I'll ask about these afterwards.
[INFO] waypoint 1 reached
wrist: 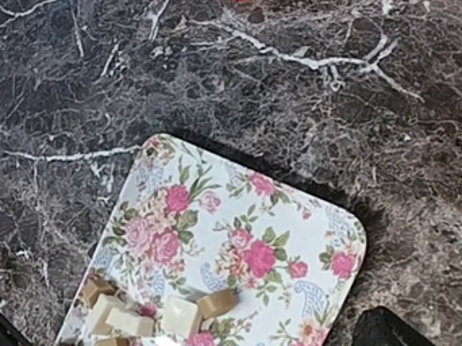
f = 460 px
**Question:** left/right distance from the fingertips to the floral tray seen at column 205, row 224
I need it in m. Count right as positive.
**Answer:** +0.028

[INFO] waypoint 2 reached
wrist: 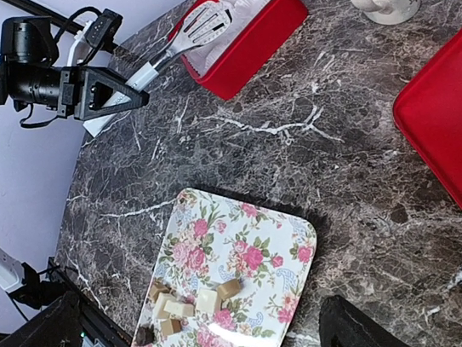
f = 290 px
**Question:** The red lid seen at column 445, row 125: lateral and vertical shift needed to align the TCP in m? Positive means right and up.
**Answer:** (+0.213, +0.039)

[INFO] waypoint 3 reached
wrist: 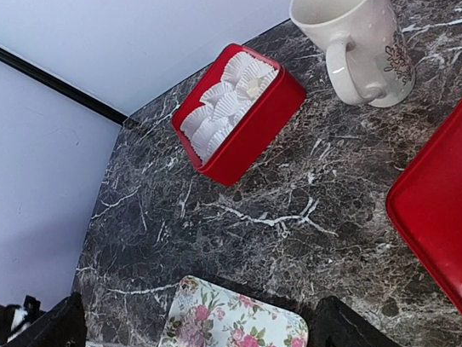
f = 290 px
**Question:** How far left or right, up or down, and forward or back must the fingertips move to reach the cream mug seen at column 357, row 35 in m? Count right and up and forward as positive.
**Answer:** (+0.125, +0.100, +0.157)

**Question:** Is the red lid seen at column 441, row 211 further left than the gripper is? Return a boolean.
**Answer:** false

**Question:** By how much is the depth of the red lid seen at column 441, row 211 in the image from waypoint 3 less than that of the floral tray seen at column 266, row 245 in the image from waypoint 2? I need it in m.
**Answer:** 0.105

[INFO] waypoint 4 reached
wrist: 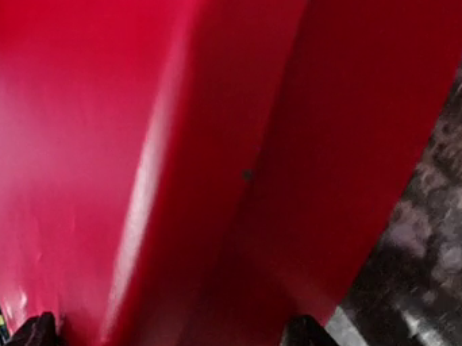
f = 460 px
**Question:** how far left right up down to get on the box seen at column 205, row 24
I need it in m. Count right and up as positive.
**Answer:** (+0.004, +0.074)

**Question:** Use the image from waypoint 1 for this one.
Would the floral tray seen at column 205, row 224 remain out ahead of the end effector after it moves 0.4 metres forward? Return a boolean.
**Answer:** false

